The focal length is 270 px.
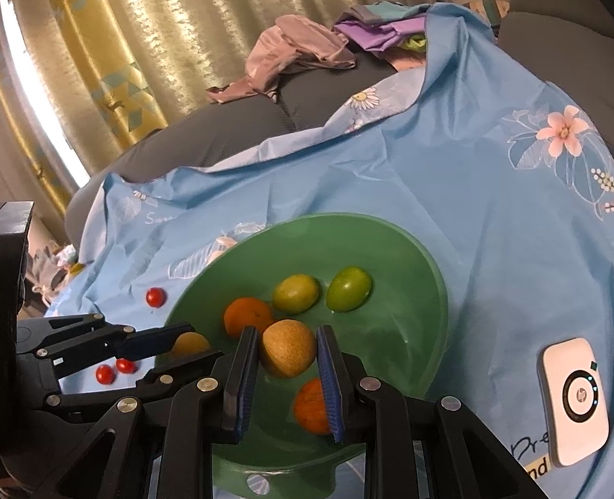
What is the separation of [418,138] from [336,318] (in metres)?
0.383

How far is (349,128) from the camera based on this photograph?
503 mm

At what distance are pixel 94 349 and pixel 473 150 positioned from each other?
557mm

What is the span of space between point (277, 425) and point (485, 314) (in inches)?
7.51

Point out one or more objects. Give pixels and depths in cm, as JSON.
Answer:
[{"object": "tan round fruit", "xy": [287, 348], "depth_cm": 10.3}, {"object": "green bowl", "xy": [434, 269], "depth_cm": 14.6}]

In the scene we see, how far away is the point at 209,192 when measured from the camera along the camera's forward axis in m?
0.579

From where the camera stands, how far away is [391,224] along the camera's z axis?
7.60 inches

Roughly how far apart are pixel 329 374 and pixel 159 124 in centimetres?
115.8

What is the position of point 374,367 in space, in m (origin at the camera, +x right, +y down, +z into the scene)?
(0.052, 0.088, 0.187)

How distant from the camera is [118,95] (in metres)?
0.741

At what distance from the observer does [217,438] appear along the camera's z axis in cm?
6.1

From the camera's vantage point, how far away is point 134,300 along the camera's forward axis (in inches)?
14.20

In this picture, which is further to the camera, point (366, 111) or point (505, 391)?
point (366, 111)

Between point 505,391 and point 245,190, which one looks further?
point 245,190

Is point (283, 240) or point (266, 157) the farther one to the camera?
point (266, 157)

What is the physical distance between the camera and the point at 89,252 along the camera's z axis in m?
0.609

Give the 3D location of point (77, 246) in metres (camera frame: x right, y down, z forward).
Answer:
(-0.724, -0.020, 0.632)

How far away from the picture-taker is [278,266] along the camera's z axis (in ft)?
0.843
